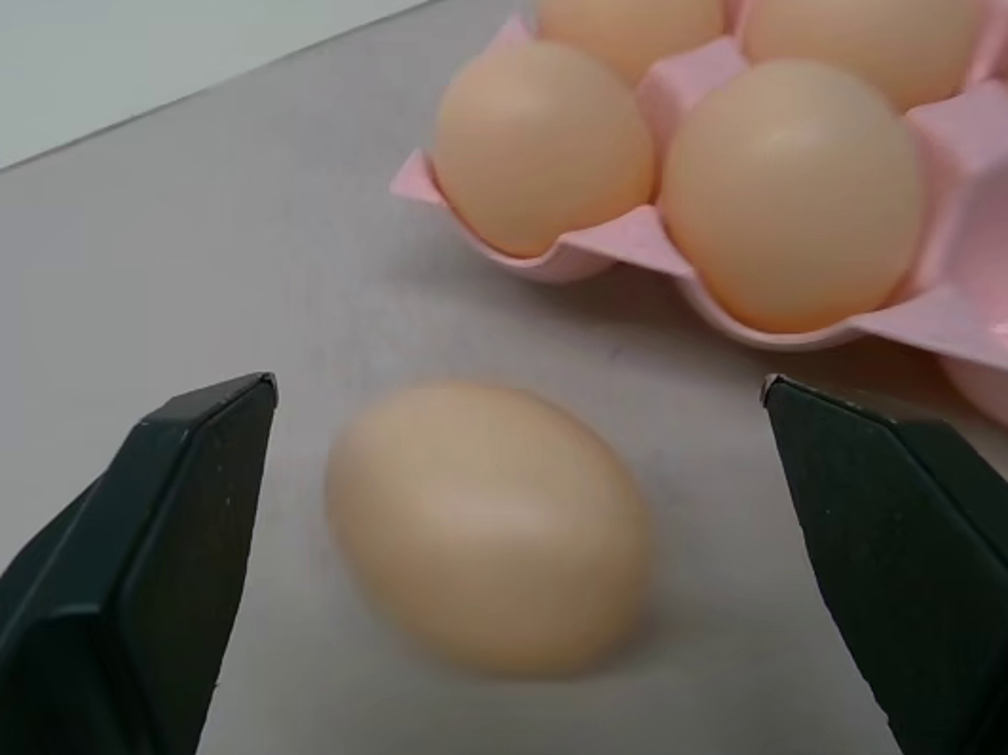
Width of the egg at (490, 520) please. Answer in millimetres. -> 45 millimetres.
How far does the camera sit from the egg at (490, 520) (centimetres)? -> 9.6 centimetres.
